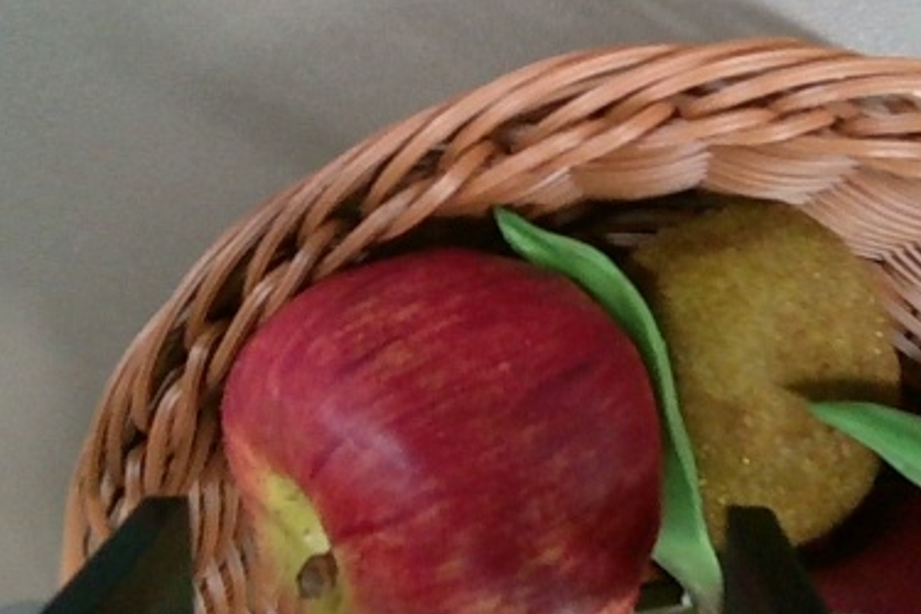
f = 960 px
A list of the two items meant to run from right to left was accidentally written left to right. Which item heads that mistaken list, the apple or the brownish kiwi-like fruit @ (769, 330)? the apple
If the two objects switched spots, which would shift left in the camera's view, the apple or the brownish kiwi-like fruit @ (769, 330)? the brownish kiwi-like fruit
